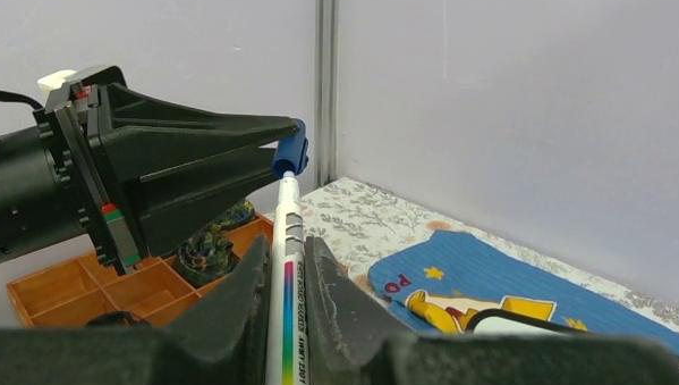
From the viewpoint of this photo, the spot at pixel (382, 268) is 66.8 cm away.
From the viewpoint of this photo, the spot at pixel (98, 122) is 19.4 cm away.
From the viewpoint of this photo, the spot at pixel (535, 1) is 65.0 cm away.
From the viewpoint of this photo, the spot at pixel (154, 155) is 19.1 cm away.
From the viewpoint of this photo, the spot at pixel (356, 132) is 92.4 cm away.
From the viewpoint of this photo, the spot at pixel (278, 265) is 13.3 cm away.
